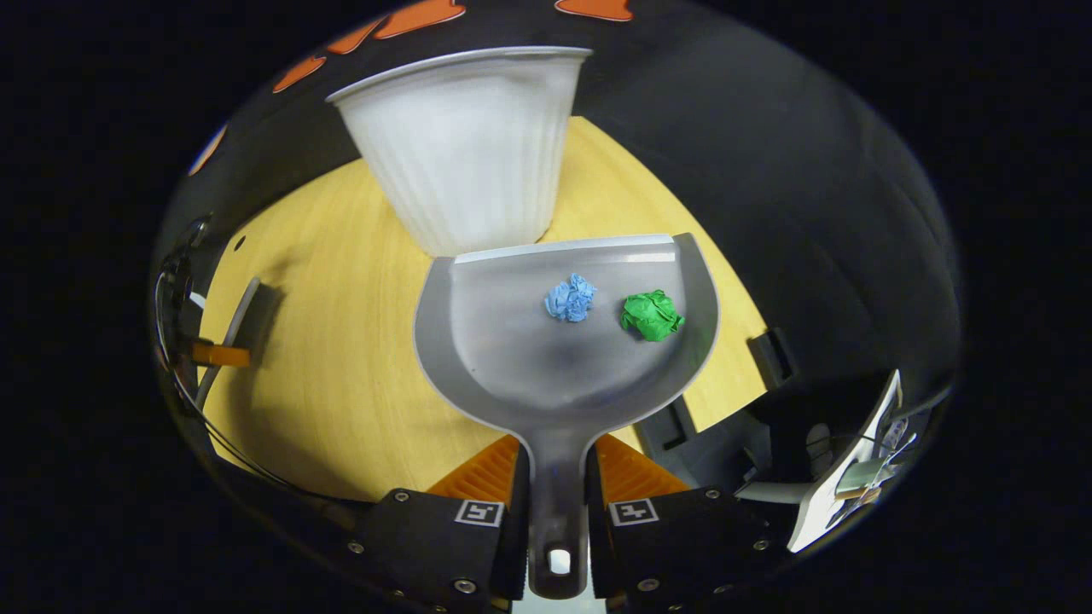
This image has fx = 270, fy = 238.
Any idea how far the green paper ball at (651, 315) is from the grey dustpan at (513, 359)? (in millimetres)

Around 92 millimetres.

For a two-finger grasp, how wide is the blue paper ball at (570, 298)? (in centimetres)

2.9 centimetres or so.

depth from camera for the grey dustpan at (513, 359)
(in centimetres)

Close to 17.3 centimetres.

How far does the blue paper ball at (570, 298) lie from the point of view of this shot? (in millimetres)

About 176 millimetres from the camera.

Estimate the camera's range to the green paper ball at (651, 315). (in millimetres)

I'd estimate 154 millimetres.

